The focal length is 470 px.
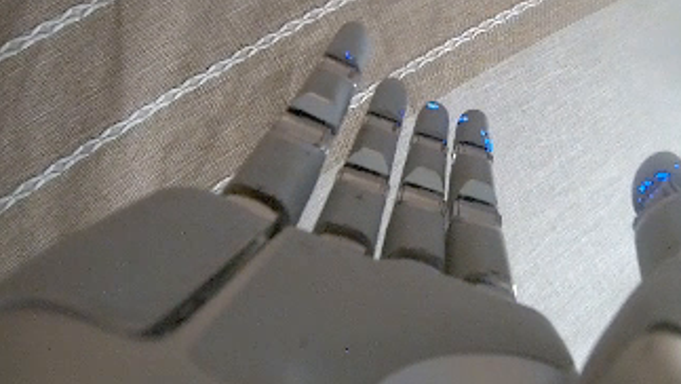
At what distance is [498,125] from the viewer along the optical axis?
2.101ft

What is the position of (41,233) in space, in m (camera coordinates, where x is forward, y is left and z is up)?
(0.572, 0.287, -0.034)

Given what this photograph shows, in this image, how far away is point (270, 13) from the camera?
0.572 m

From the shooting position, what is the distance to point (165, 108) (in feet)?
1.872

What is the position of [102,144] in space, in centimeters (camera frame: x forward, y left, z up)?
(56.6, 23.6, 4.9)

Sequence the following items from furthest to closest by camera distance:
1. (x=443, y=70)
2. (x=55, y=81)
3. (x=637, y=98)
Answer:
(x=637, y=98) > (x=443, y=70) > (x=55, y=81)

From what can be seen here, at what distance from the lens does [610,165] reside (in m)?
0.685

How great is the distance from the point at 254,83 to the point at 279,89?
0.028 m

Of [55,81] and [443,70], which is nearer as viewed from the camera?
[55,81]

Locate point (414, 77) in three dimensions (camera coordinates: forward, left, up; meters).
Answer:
(0.609, -0.099, 0.140)

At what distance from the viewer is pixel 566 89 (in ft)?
2.135

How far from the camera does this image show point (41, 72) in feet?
1.791

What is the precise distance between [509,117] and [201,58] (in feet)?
1.305

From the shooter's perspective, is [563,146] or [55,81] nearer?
[55,81]

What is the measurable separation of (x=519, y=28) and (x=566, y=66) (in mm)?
96

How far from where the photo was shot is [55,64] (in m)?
0.547

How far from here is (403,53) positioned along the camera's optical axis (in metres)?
0.602

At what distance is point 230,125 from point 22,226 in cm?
21.1

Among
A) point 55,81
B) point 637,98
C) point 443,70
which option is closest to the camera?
point 55,81

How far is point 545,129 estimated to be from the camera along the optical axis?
654mm

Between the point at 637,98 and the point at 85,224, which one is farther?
the point at 637,98

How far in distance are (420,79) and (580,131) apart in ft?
0.904

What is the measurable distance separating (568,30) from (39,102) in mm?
645
